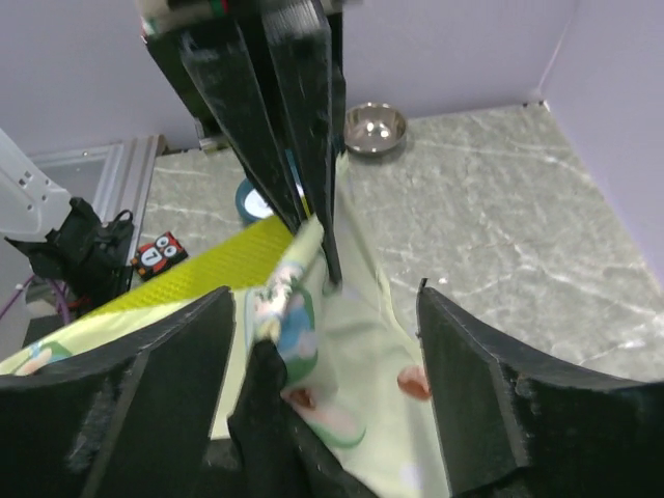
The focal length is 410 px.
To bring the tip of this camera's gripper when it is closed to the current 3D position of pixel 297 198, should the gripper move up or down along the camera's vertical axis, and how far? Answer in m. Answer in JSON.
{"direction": "up", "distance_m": 0.040}

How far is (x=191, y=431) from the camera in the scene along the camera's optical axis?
0.11m

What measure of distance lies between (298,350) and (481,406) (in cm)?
8.7

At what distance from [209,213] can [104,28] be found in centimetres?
30.5

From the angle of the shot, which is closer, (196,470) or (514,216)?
(196,470)

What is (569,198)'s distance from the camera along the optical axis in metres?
0.61

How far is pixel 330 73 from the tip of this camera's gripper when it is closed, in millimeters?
85

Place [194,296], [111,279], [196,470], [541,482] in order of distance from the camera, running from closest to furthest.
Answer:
[541,482], [196,470], [194,296], [111,279]

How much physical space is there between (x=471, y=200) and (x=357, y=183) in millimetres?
178

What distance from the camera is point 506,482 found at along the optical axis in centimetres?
7.4

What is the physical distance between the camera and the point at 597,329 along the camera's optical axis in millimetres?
492

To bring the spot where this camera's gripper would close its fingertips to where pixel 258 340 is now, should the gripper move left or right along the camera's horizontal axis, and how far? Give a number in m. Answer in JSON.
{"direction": "left", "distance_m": 0.022}

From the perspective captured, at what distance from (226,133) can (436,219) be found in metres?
0.48

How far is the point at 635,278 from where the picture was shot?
0.53 meters

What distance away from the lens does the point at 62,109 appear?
26.98 inches

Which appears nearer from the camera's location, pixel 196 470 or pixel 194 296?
pixel 196 470

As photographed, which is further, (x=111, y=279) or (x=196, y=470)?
(x=111, y=279)

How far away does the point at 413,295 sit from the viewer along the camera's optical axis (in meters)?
0.54

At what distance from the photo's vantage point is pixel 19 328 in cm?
54.5

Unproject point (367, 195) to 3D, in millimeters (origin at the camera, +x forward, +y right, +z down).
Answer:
(639, 44, -80)

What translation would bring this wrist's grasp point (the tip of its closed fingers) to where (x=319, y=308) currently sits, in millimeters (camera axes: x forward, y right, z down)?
(28, -4, 8)

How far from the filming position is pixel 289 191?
17.9cm

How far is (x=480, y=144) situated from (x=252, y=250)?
554 millimetres

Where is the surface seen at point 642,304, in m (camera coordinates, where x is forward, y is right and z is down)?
(0.506, 0.381, 0.073)

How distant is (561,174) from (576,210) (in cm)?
7.1

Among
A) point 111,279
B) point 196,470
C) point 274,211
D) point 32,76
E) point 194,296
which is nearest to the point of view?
point 196,470

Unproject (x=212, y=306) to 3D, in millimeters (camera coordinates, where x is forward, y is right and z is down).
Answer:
(125, -39, 18)
